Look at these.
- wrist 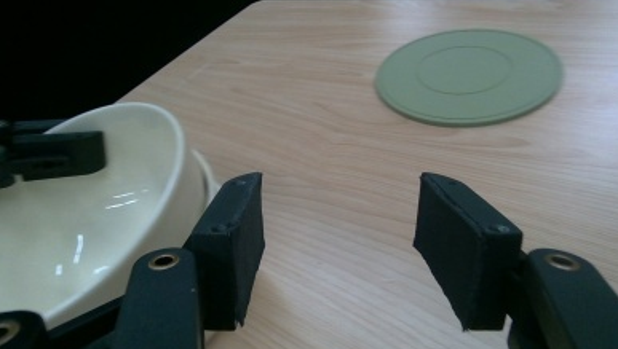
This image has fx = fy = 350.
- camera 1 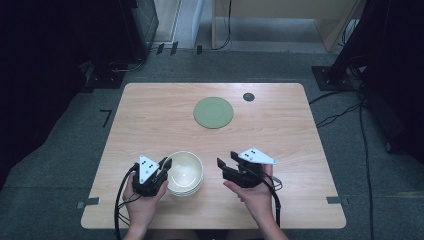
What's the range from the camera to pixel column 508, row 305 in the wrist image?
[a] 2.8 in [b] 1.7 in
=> a
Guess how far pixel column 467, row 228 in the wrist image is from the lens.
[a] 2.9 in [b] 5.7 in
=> a
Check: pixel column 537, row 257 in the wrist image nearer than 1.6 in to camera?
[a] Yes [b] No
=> b
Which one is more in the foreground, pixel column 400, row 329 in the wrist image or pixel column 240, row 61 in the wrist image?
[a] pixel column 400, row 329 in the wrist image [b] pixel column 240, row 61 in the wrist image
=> a
